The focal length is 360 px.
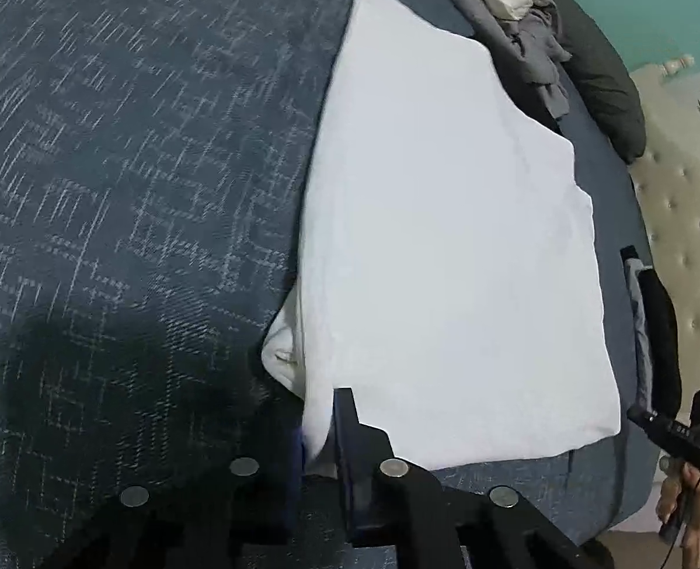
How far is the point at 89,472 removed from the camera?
0.07m

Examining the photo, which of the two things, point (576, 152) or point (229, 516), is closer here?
point (229, 516)

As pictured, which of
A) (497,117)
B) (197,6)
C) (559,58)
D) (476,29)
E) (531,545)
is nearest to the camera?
(531,545)

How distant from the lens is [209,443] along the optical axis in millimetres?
103

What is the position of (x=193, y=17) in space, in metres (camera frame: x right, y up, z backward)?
(-0.070, 0.130, -0.126)

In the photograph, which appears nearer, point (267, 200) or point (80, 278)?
point (80, 278)

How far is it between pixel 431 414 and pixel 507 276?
123mm

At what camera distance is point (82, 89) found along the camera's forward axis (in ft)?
0.30

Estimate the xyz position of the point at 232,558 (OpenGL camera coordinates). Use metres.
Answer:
(-0.020, -0.050, -0.050)

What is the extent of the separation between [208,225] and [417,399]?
12.1 centimetres

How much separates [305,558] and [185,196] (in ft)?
0.48

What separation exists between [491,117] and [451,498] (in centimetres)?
30.7

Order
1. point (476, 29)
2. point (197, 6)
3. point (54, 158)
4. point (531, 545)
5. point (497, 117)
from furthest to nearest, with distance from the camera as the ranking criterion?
1. point (476, 29)
2. point (497, 117)
3. point (197, 6)
4. point (54, 158)
5. point (531, 545)

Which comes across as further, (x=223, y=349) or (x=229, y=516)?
(x=223, y=349)

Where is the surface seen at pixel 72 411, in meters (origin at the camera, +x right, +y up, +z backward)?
(-0.079, -0.036, -0.077)

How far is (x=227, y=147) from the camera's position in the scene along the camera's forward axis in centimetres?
12.9

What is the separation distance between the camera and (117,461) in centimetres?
8.2

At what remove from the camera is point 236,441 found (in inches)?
4.30

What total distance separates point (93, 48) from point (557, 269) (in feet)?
1.26

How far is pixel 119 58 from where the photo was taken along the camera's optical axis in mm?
102

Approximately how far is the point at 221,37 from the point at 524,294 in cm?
25.8

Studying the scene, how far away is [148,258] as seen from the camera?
0.10 metres

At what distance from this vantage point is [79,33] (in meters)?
0.09
